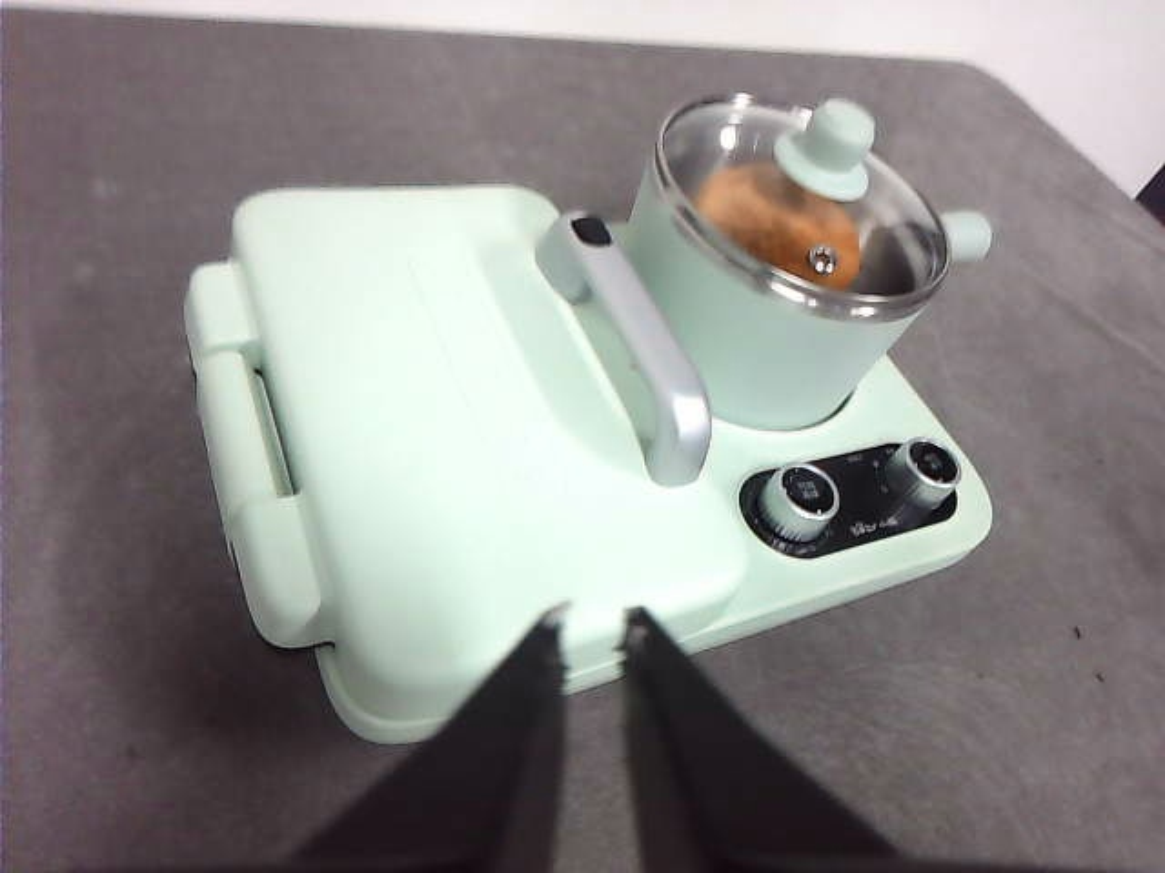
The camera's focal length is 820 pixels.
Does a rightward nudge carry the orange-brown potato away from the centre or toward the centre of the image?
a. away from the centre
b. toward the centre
a
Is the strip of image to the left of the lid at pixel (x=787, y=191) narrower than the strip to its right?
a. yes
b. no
b
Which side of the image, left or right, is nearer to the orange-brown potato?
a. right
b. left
a
